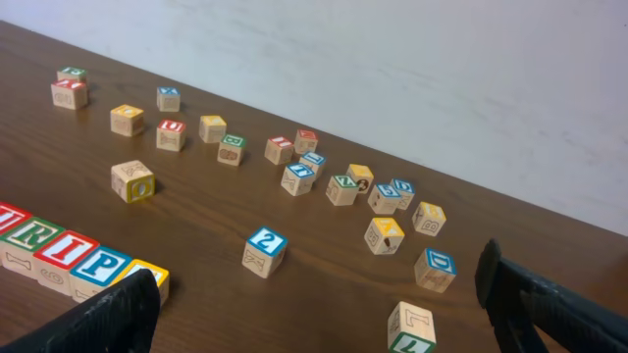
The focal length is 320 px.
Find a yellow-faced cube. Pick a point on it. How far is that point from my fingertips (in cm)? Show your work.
Where the fingertips would meet: pixel (310, 291), depth: about 9.5 cm
Yellow-faced cube: pixel (131, 176), depth: about 32.0 cm
Ahead = object depth - fingertip depth = 32.0 - 9.5 = 22.5 cm
Right of the fingertips: about -18.1 cm
Down from the fingertips: about -3.4 cm
Distance = sqrt(ahead^2 + right^2 + down^2) = sqrt(22.5^2 + (-18.1)^2 + (-3.4)^2) = 29.1 cm
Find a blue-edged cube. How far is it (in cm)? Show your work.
Pixel: (297, 179)
Opposite edges: (291, 194), (303, 164)
Size in the image = sqrt((303 - 291)^2 + (194 - 164)^2) = 32 px
True size: about 4.3 cm
Distance from the camera = focal length * true size / size in the image = 320 * 4.3 / 32 = 43.0 cm
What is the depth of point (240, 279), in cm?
29.0
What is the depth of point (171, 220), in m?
0.33
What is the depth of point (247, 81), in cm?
60.8
